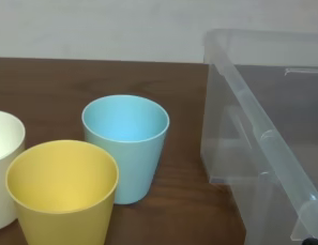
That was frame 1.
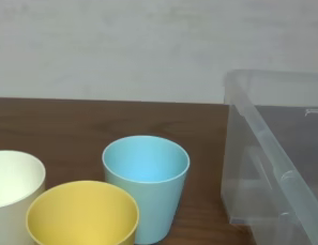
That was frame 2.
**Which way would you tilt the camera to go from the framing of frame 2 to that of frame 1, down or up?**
down

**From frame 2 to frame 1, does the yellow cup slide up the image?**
yes

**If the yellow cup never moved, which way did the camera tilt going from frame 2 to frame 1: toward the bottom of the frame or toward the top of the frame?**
toward the bottom of the frame

